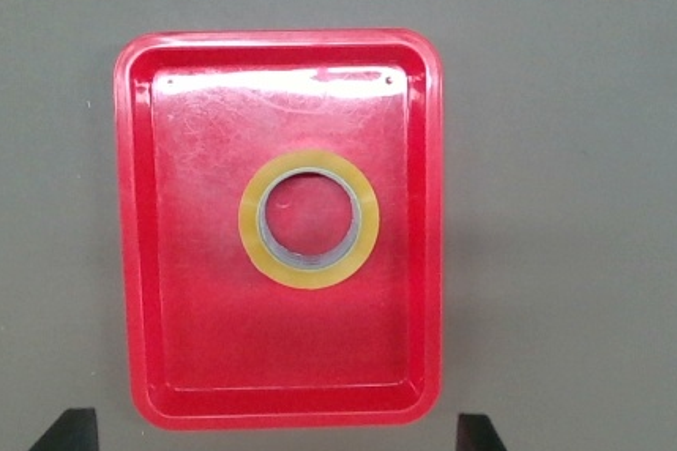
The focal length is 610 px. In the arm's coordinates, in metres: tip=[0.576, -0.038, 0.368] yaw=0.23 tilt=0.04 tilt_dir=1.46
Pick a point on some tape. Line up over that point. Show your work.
Tape: at (295, 270)
Spot straight below the gripper: (300, 241)
Error right in the image ~ -0.003 m
Error up in the image ~ -0.016 m
Image right, in the arm's axes = (cos(yaw), sin(yaw)) = (cos(0.23), sin(0.23)) = (0.974, 0.228)
Image up, in the arm's axes = (-sin(yaw), cos(yaw)) = (-0.228, 0.974)
Move = error right * image right + error up * image up = -0.003 * (0.974, 0.228) + (-0.016) * (-0.228, 0.974) = (0.001, -0.016) m
Target = tip + move = (0.576, -0.038) + (0.001, -0.016) = (0.577, -0.054) m
Distance to move = sqrt(0.001**2 + (-0.016)**2) = 0.016 m
Lined up before moving (within 0.02 m)? 0.016 < 0.02, so yes
